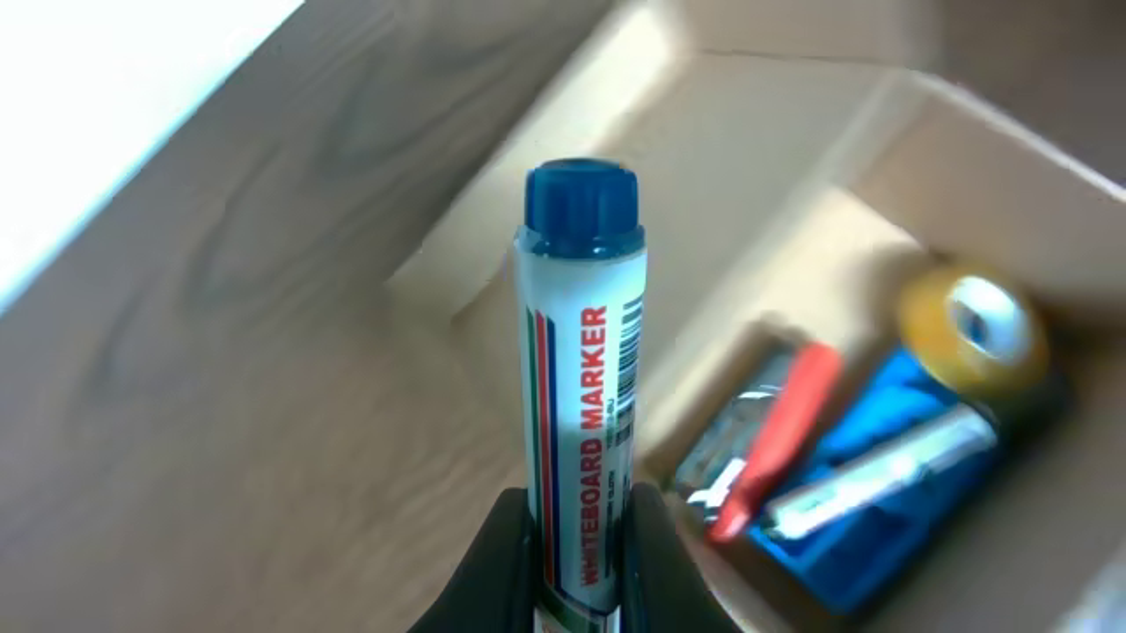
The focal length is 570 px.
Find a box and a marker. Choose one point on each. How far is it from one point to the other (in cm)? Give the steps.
Box: at (831, 167), depth ~ 20.1 cm
Marker: at (581, 236), depth ~ 6.1 cm
Offset in the image plane ~ 10.2 cm
Depth offset = 20.1 - 6.1 = 14.0 cm
Distance = sqrt(offset in the image plane**2 + depth offset**2) = sqrt(10.2**2 + 14.0**2) = 17.3 cm
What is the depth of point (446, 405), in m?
0.314
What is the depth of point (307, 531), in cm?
31.6
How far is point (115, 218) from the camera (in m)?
0.373
